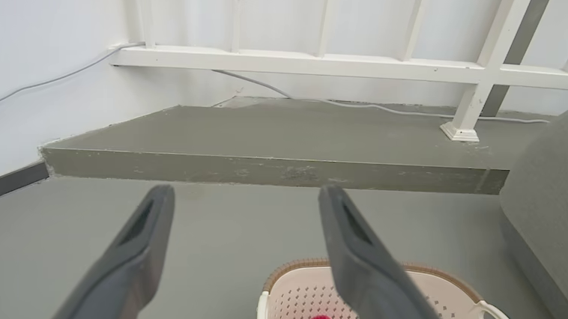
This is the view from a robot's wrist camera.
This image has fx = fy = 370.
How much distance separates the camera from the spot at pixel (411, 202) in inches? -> 33.9 in
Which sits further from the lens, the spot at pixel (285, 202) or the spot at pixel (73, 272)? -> the spot at pixel (285, 202)
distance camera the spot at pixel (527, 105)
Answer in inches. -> 46.2 in
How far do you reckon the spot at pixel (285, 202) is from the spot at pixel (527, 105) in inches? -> 33.0 in
